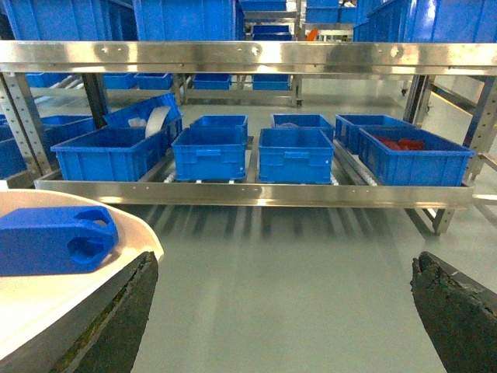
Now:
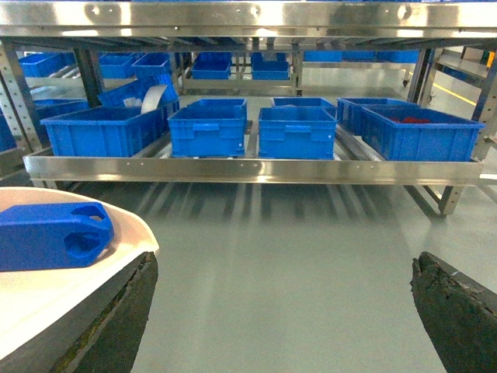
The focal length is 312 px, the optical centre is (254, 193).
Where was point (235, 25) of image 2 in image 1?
[237, 62]
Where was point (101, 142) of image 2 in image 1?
[108, 167]
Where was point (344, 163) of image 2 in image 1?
[341, 188]
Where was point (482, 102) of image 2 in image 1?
[473, 129]
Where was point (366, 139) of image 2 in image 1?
[362, 158]
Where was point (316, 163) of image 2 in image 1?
[314, 188]
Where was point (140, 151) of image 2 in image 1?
[145, 174]
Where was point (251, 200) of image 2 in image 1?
[252, 219]
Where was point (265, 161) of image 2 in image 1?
[265, 185]
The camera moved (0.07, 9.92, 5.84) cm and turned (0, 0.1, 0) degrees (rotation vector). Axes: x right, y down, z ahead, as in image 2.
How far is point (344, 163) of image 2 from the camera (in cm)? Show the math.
In image 1: (341, 188)
Lens distortion: small
With the camera's turn undone = (341, 188) rotated by (0, -0.1, 0) degrees = (340, 188)
Shift in y = 188 - 163 = 25 px
Pixels from centre = 188 - 193 = -5 px
Depth = (focal length * move down - pixels from centre * move ahead) / shift = (312 * 9.92 - (-5) * 5.84) / 25 = (3095.04 - (-29.2)) / 25 = 3124.24 / 25 = 125.0 cm
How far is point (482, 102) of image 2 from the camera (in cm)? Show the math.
In image 1: (473, 129)
Lens distortion: small
With the camera's turn undone = (473, 129) rotated by (0, -0.1, 0) degrees = (472, 129)
Shift in y = 129 - 102 = 27 px
Pixels from centre = 129 - 193 = -64 px
Depth = (focal length * move down - pixels from centre * move ahead) / shift = (312 * 9.92 - (-64) * 5.84) / 27 = (3095.04 - (-373.76)) / 27 = 3468.8 / 27 = 128.5 cm
